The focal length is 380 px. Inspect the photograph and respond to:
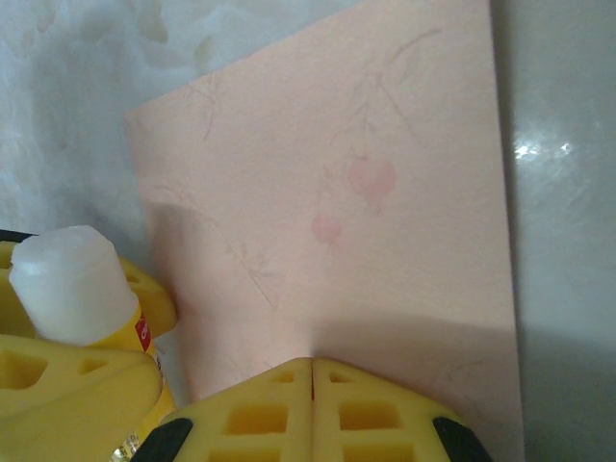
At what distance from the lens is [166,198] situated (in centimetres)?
11.6

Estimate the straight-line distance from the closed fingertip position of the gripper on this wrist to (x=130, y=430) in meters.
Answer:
0.05

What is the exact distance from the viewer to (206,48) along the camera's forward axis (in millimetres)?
90

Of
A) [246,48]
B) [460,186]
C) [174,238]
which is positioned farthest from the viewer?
[174,238]

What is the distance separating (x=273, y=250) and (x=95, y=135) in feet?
0.30

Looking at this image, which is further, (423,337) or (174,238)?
(174,238)

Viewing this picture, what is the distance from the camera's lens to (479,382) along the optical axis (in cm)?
6.6

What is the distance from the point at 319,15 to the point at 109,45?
82 millimetres

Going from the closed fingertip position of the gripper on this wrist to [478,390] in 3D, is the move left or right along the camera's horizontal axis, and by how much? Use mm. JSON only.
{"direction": "right", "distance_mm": 30}

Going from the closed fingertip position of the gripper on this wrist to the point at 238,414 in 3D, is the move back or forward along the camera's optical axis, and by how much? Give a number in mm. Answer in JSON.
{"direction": "back", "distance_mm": 24}

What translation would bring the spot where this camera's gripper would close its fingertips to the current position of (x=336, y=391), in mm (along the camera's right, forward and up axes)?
(5, -20, 5)

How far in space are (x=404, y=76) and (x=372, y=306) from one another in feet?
0.14

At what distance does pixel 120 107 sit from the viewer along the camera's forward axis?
12.2 centimetres

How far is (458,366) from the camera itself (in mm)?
68

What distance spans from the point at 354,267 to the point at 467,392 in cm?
3.1

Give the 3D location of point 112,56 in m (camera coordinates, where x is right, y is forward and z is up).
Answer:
(-0.061, 0.117, 0.056)

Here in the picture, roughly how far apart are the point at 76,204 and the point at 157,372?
0.10 metres

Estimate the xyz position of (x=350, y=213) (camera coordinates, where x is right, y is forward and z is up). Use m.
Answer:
(0.008, 0.074, 0.004)

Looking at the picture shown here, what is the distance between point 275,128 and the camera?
3.20 inches

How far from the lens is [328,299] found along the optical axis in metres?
0.08

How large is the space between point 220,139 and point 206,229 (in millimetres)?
26

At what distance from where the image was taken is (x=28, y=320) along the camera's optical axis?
114 mm

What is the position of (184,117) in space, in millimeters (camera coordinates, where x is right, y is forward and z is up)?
(-33, 101, 31)

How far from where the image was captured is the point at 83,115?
0.459 feet

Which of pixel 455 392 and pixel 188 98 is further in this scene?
pixel 188 98

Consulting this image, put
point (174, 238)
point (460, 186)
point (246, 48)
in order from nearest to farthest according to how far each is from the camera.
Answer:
point (460, 186)
point (246, 48)
point (174, 238)
